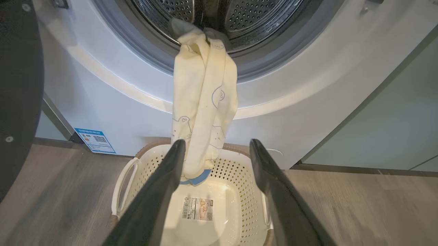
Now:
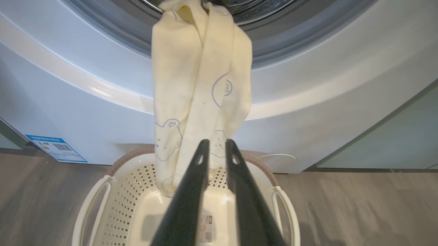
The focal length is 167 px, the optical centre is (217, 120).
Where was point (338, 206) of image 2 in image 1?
[324, 200]
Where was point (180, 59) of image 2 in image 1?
[191, 77]
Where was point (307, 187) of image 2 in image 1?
[297, 182]
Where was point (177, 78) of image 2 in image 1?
[189, 89]
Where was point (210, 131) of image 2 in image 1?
[211, 125]
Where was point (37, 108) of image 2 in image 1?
[91, 107]
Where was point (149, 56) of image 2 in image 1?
[169, 73]
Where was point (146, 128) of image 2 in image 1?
[165, 124]
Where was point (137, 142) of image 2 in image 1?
[157, 135]
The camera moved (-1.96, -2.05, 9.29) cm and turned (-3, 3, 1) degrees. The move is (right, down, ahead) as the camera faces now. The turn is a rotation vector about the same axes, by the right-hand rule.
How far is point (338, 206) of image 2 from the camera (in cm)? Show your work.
Match in image 1: (324, 200)
Lens distortion: small
With the camera's turn undone = (324, 200) rotated by (3, -3, -1) degrees = (311, 186)
Parallax in x = 311 − 338 = -27 px
Pixels from centre = 311 − 217 = 94 px
Depth = (focal length × move right − pixels from centre × move ahead) ÷ parallax = (167 × (-1.96) − 94 × 9.29) ÷ (-27) = (-327.32 − 873.26) ÷ (-27) = -1200.58 ÷ (-27) = 44.5 cm
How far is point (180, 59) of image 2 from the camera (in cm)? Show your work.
Match in image 1: (191, 77)
Lens distortion: small
With the camera's turn undone = (191, 77) rotated by (3, -3, -1) degrees = (181, 68)
Parallax in y = 68 − 59 = 9 px, too small to triangulate
Depth ≈ 16.7 cm
